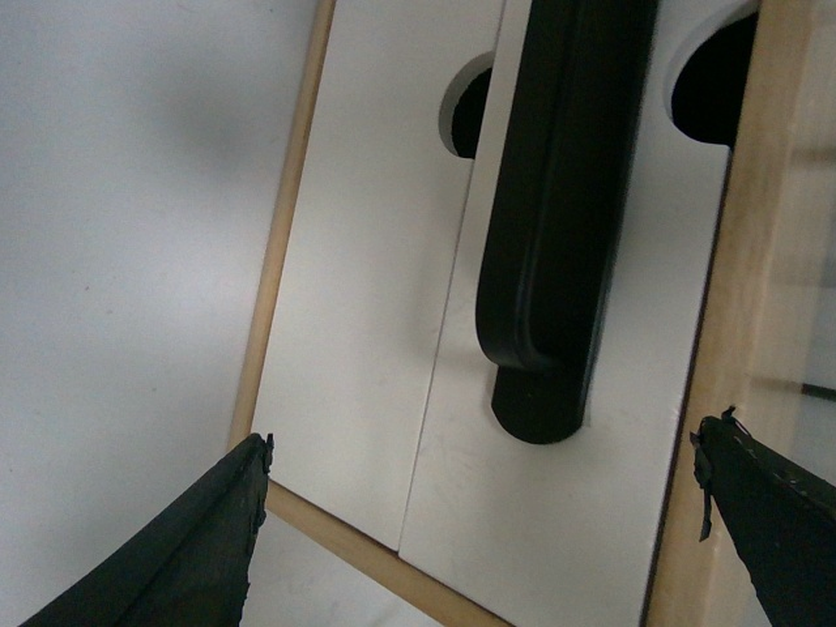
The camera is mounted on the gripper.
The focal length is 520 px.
(1) Measure how far the handle at 564,170 is from the gripper's fingertips.
Solution: approx. 73 millimeters
